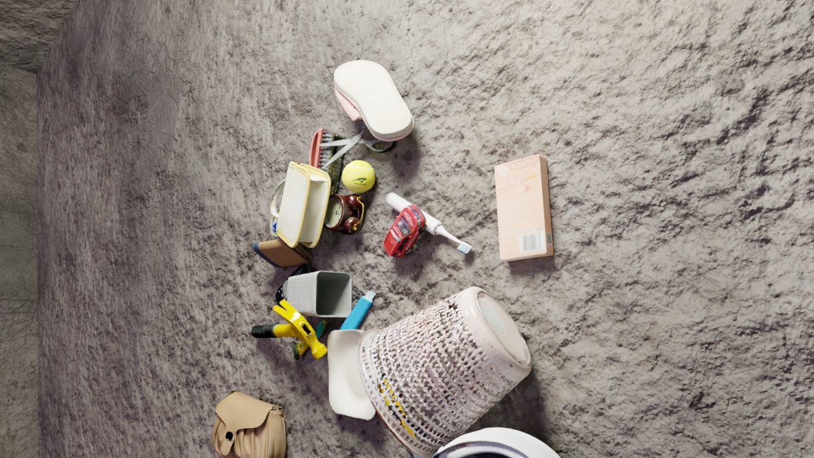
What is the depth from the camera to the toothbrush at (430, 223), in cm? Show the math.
Edges: (386, 195), (471, 250)
Actual size across the view ~ 18.1 cm
Size in pixels = sqrt((471 - 386)**2 + (250 - 195)**2) = 101 px
Focal length ~ 580 px
Depth = focal length * actual size / size in pixels = 580 * 18.1 / 101 = 103.9 cm
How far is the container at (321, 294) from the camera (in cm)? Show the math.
Edges: (283, 292), (351, 292)
Actual size across the view ~ 14.0 cm
Size in pixels = 351 - 283 = 68 px
Depth = focal length * actual size / size in pixels = 580 * 14.0 / 68 = 119.4 cm
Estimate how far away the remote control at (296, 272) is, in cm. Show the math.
Edges: (275, 298), (310, 264)
Actual size across the view ~ 10.8 cm
Size in pixels = sqrt((310 - 275)**2 + (298 - 264)**2) = 49 px
Depth = focal length * actual size / size in pixels = 580 * 10.8 / 49 = 127.8 cm
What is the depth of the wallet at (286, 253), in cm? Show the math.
Edges: (256, 252), (310, 253)
Actual size across the view ~ 12.0 cm
Size in pixels = sqrt((310 - 256)**2 + (253 - 252)**2) = 54 px
Depth = focal length * actual size / size in pixels = 580 * 12.0 / 54 = 128.9 cm
